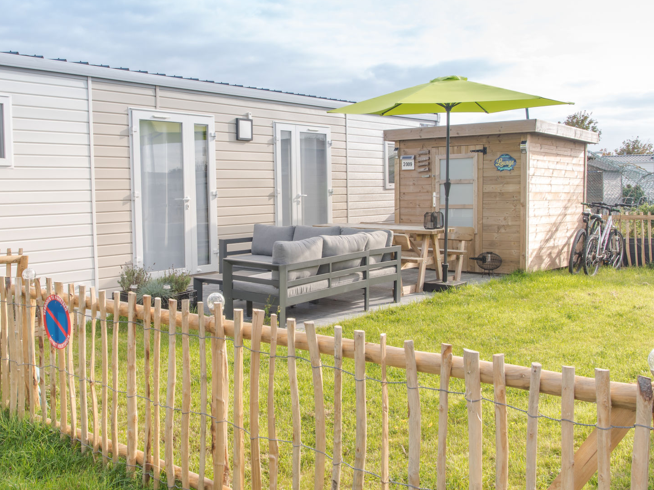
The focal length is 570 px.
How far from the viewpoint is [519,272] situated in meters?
8.27

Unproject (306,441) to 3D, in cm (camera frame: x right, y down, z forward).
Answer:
(-11, 110, 330)

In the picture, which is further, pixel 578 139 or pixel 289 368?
pixel 578 139

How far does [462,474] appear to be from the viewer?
2858mm

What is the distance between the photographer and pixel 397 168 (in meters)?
9.56

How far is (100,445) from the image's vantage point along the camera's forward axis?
3002 mm

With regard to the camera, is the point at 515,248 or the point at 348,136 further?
the point at 348,136

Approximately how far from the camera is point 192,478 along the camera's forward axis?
2.61 m

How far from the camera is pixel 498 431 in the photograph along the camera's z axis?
177cm

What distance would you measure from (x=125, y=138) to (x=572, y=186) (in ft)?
23.1

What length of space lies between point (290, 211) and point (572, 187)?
15.5 feet

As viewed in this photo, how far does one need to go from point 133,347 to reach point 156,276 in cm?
497

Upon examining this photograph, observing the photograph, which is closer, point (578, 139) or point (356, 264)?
point (356, 264)

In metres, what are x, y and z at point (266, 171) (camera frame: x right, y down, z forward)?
(-0.94, -1.16, 8.89)

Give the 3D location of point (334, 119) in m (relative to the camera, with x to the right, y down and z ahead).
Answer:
(0.13, -2.21, 9.93)

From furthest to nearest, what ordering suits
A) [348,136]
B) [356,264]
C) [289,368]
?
[348,136]
[356,264]
[289,368]

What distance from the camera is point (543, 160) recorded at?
856 centimetres

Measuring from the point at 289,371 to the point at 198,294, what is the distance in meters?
4.53

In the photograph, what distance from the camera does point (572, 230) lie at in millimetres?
9641

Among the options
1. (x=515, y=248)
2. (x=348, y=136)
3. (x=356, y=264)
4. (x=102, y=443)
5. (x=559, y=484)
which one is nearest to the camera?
(x=559, y=484)

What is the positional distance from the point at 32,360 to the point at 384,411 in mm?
2240

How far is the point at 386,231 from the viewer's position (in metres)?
7.04

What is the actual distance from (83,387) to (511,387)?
7.29ft
